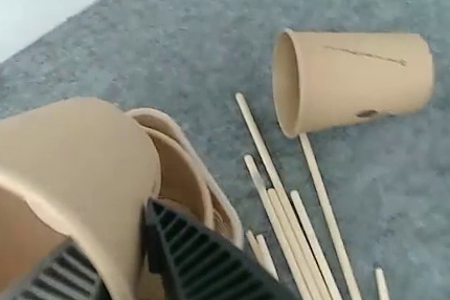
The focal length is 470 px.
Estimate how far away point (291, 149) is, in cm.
34.1
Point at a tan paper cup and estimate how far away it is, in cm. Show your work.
Location: (333, 80)
Edge pixels: (273, 83), (432, 83)
Size in the image = 432 − 273 = 159 px
Real size ≈ 10.3 cm
Depth = focal length × real size / size in the image = 470 × 10.3 / 159 = 30.4 cm
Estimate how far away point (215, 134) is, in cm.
35.5
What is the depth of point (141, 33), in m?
0.40
